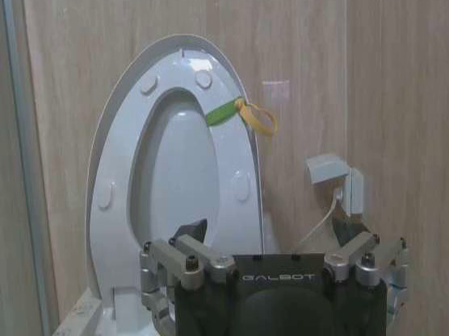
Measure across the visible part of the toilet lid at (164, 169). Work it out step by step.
Real size: about 36.6 cm
Endpoints: (88, 173), (258, 165)
Size in pixels = sqrt((258 - 88)^2 + (173 - 165)^2) = 170 px
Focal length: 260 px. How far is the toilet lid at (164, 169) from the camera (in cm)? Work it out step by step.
Distance = focal length * real size / size in pixels = 260 * 36.6 / 170 = 56.0 cm
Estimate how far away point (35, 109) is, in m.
0.88
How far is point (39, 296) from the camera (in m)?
0.90
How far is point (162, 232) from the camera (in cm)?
59.9
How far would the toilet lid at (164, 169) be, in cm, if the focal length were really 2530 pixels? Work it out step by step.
Distance = focal length * real size / size in pixels = 2530 * 36.6 / 170 = 544.7 cm
